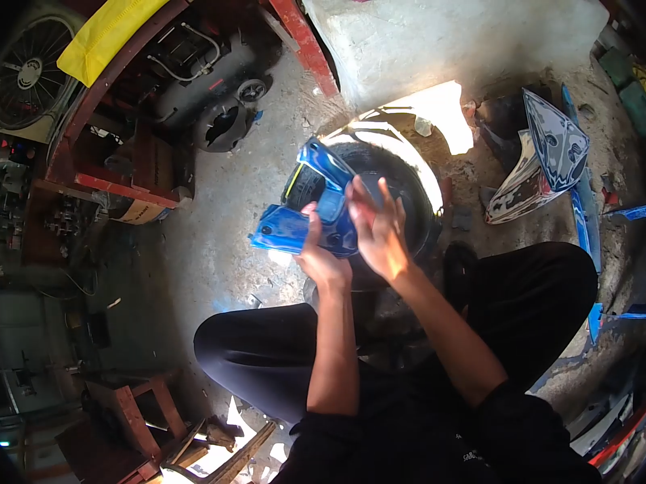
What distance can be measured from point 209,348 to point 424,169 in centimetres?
49.3

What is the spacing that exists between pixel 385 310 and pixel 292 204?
1.347 feet

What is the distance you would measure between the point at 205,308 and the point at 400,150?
0.889m

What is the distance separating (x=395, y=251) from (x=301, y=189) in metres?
0.301

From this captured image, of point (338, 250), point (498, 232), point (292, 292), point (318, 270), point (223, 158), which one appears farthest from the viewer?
point (223, 158)

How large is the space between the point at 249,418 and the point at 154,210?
37.26 inches

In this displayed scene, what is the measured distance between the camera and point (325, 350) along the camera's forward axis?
13.51 inches

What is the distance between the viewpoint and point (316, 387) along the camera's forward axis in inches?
13.25

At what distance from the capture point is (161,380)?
0.746 meters

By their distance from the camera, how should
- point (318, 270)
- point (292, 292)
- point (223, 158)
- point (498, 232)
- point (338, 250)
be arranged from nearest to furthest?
1. point (318, 270)
2. point (338, 250)
3. point (498, 232)
4. point (292, 292)
5. point (223, 158)

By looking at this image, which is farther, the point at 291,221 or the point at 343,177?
the point at 343,177

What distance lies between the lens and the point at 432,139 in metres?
0.683

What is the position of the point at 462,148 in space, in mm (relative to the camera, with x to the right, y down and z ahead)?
(425, -292, 635)

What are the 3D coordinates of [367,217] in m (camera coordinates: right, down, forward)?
(0.067, -0.037, 0.366)

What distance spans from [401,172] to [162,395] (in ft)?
3.859

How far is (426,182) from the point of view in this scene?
46.0 cm

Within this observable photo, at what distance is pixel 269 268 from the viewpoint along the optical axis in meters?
0.830

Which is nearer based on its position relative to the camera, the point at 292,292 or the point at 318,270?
the point at 318,270

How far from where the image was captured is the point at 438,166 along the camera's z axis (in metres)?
0.678

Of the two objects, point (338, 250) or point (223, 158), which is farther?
point (223, 158)

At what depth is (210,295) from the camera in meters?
0.899

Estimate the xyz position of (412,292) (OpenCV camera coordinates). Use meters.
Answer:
(0.124, 0.069, 0.324)

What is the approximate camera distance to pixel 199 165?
3.214 feet
